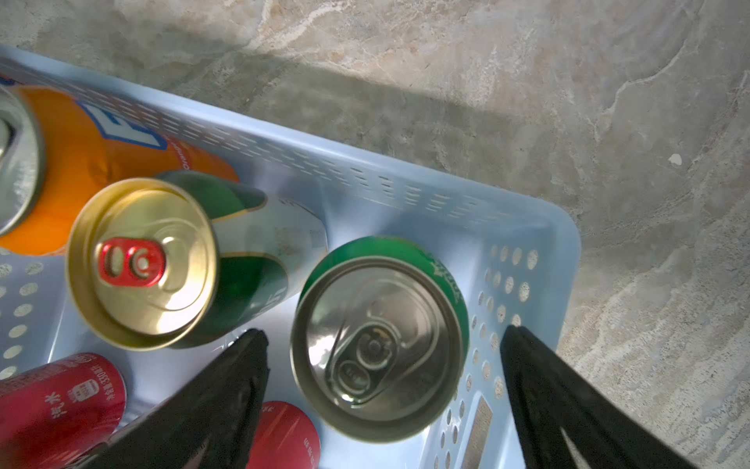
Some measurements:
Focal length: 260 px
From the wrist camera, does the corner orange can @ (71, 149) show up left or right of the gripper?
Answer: left
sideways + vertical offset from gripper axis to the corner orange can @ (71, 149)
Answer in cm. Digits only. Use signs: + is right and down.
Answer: (-12, -7)
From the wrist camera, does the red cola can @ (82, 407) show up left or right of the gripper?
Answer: left
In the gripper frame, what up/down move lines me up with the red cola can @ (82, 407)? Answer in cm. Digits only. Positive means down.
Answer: 9
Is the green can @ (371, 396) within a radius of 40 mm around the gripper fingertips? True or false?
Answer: True.
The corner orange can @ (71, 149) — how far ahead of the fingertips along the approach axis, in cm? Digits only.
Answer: 4
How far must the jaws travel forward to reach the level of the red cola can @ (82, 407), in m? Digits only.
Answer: 0.04
